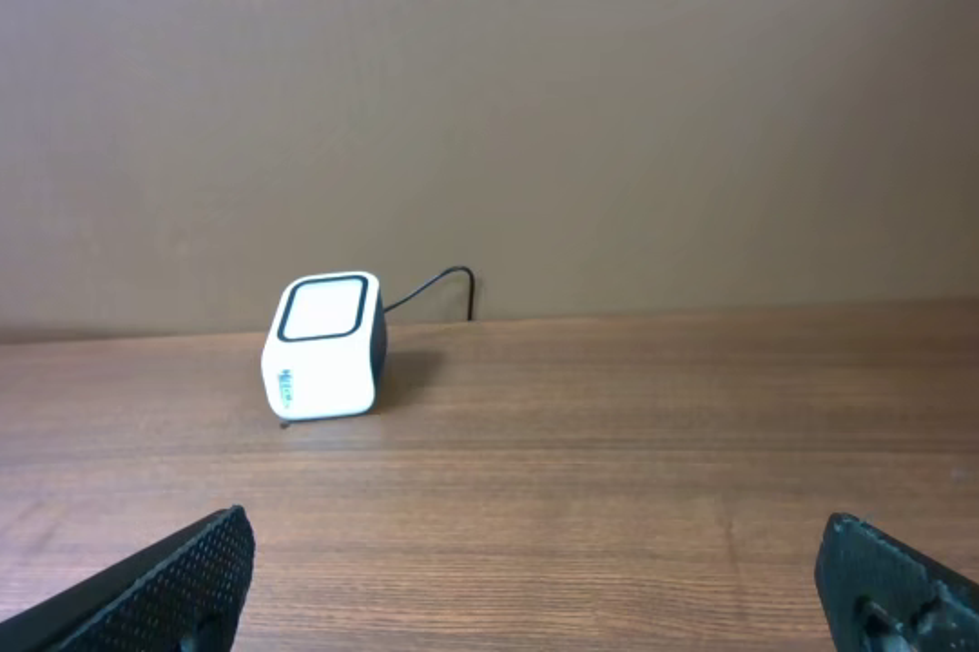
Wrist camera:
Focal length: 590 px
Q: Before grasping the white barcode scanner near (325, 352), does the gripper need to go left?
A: Yes.
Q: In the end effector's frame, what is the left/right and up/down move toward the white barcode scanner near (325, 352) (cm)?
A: left 17.1, then down 14.6
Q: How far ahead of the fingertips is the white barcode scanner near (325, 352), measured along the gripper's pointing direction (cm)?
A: 34.8
